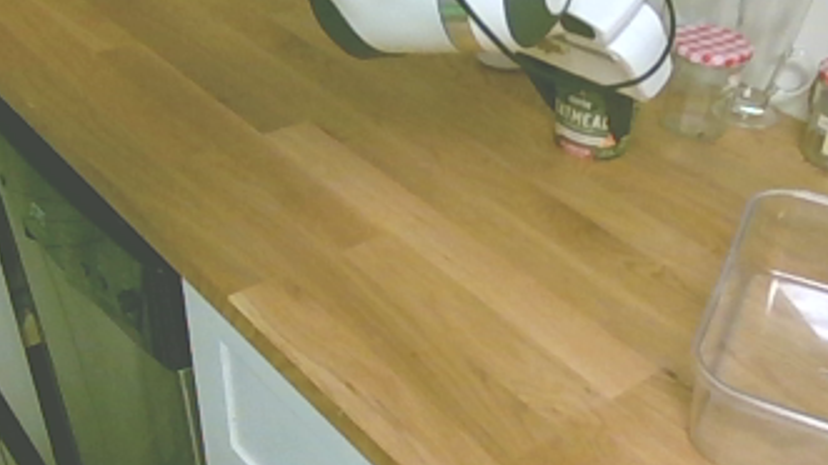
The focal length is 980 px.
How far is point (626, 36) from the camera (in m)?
0.752
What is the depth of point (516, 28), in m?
0.642
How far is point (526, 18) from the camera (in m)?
0.640
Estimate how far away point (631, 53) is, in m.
0.754
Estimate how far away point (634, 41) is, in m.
0.753
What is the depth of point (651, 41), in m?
0.763
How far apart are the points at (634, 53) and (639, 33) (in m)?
0.016
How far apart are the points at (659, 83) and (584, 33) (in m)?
0.083
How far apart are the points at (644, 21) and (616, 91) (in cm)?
9.1
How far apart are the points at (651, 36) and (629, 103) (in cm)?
11.3
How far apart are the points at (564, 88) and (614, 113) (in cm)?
8.6
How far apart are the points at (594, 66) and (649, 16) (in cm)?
7.1
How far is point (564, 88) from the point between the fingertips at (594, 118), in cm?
4.1
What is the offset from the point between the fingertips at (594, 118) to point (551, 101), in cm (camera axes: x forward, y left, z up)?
0.0, 4.1, 1.7
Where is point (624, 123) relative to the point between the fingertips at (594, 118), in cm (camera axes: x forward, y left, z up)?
-5.0, -2.3, -1.4
